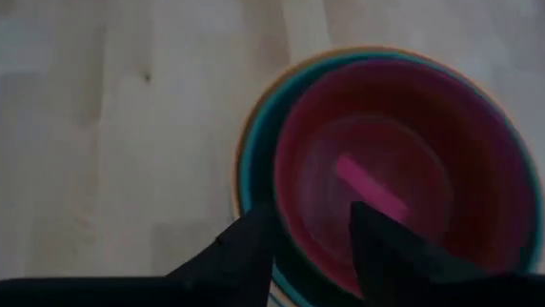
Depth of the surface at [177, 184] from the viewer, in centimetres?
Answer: 25.4 centimetres
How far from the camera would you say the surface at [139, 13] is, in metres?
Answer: 0.309 metres
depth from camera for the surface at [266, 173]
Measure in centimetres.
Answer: 15.3 centimetres
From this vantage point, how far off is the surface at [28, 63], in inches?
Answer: 11.1 inches
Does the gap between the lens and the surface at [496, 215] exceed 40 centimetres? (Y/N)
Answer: N
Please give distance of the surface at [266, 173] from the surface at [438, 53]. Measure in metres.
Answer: 0.272 metres
